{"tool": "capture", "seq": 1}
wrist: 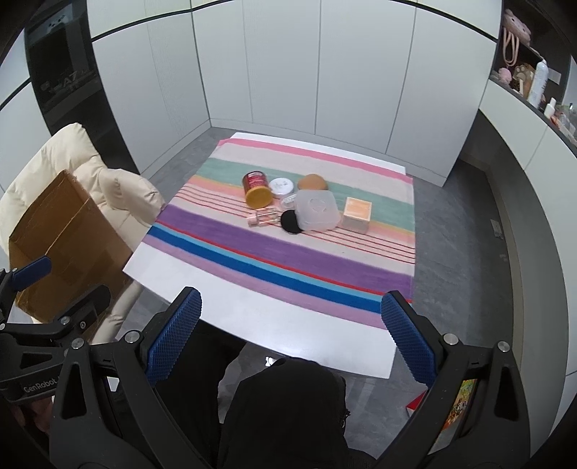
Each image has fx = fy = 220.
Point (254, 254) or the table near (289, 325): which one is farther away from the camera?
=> point (254, 254)
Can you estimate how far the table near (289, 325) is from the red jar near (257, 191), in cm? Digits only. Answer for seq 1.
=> 26
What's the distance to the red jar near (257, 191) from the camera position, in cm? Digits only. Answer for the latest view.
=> 44
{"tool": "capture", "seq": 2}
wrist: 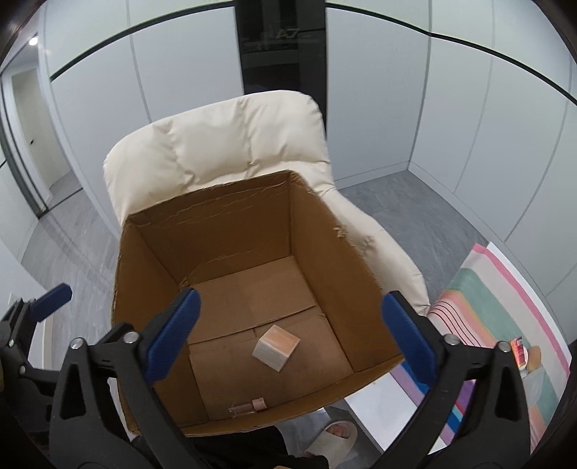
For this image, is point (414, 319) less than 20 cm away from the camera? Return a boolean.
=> True
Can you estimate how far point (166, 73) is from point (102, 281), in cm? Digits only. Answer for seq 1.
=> 136
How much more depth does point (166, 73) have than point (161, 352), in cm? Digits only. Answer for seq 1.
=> 94
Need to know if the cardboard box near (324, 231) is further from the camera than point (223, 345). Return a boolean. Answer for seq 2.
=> False
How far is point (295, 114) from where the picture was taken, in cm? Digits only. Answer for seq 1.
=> 130
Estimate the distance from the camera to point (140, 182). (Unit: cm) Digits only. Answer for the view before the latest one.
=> 44
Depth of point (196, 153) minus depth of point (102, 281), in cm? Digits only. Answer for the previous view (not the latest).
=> 108
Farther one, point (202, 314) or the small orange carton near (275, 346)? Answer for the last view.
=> point (202, 314)
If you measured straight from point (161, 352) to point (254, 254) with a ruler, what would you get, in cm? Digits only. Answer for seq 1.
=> 34
